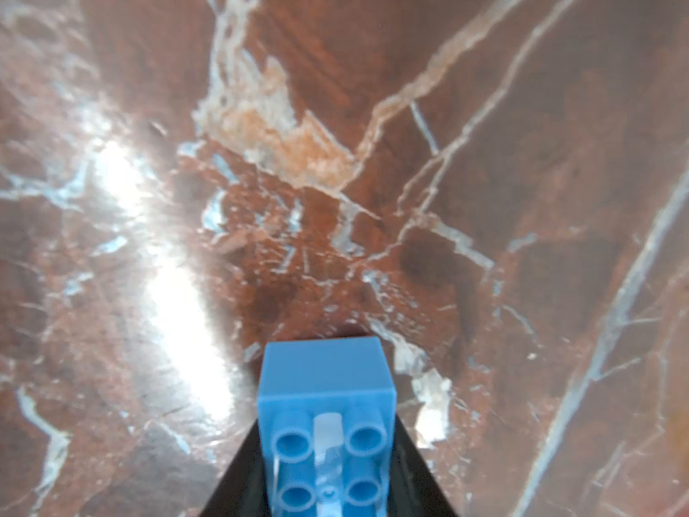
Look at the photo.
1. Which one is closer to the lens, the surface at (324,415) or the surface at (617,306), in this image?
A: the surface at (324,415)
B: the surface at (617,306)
A
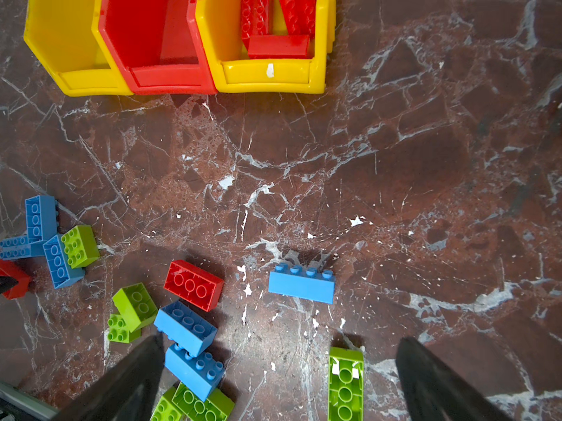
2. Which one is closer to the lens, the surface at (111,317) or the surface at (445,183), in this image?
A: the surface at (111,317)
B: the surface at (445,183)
B
